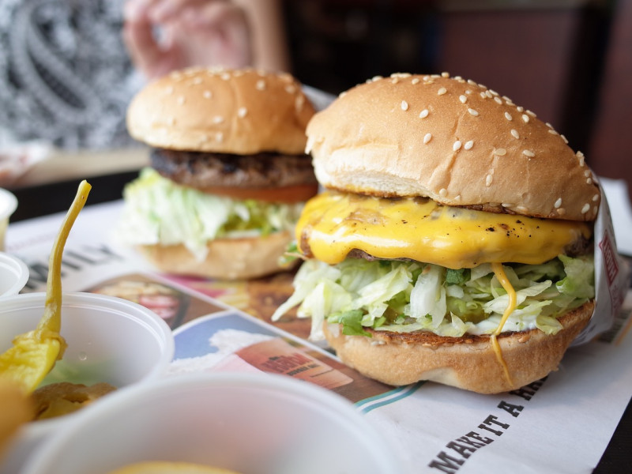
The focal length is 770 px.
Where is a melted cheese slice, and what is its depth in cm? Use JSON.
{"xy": [429, 231], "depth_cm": 26.7}
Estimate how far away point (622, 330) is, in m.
0.321
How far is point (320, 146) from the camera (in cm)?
29.9
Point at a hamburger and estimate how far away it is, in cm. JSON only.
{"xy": [444, 235], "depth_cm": 26.4}
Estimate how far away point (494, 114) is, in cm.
27.4
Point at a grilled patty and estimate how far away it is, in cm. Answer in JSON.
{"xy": [232, 169], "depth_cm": 36.8}
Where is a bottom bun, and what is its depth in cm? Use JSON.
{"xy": [459, 355], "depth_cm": 27.2}
